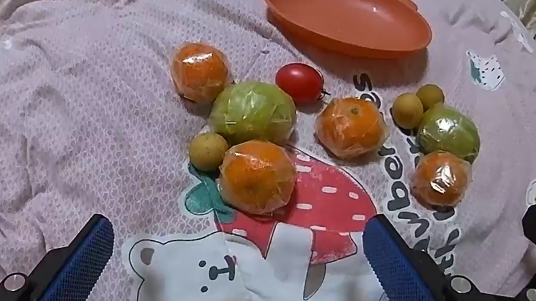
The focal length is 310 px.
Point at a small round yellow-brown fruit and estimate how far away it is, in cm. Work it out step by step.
Pixel: (207, 148)
Edges: (198, 169), (214, 133)
Apparent size = sqrt((214 - 198)^2 + (169 - 133)^2) = 39 px
Real size ≈ 2.2 cm
Distance from the camera = focal length * real size / apparent size = 310 * 2.2 / 39 = 17.5 cm
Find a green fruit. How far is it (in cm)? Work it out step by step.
Pixel: (249, 110)
Edges: (211, 114), (295, 111)
Apparent size = sqrt((295 - 211)^2 + (114 - 111)^2) = 84 px
Real size ≈ 4.9 cm
Distance from the camera = focal length * real size / apparent size = 310 * 4.9 / 84 = 18.1 cm
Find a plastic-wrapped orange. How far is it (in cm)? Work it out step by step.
Pixel: (199, 68)
Edges: (199, 43), (199, 103)
Apparent size = 103 - 43 = 60 px
Real size ≈ 3.8 cm
Distance from the camera = focal length * real size / apparent size = 310 * 3.8 / 60 = 19.6 cm
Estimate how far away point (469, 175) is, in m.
0.17
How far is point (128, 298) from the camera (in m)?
0.13
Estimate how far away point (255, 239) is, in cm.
15.5
